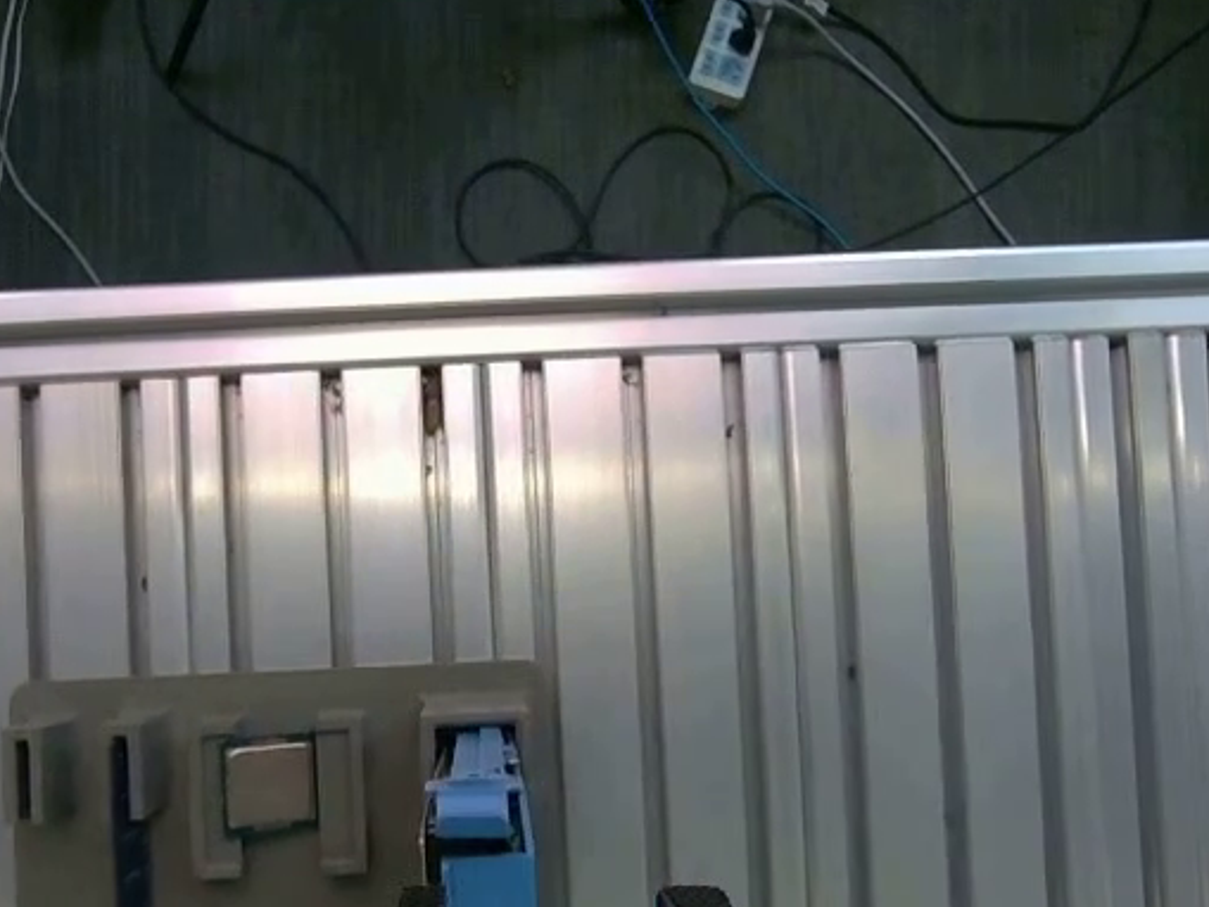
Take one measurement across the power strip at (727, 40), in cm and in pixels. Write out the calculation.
Real span ≈ 8.1 cm
Edge pixels: (703, 33), (761, 52)
Apparent span = sqrt((761 - 703)^2 + (52 - 33)^2) = 61 px
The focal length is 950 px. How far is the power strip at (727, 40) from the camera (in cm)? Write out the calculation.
Distance = focal length * real span / apparent span = 950 * 8.1 / 61 = 126.1 cm
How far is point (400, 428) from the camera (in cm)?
37.5
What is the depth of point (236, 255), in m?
1.228
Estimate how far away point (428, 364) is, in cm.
37.7
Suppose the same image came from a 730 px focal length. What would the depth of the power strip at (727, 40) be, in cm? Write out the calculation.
Distance = focal length * real span / apparent span = 730 * 8.1 / 61 = 96.9 cm
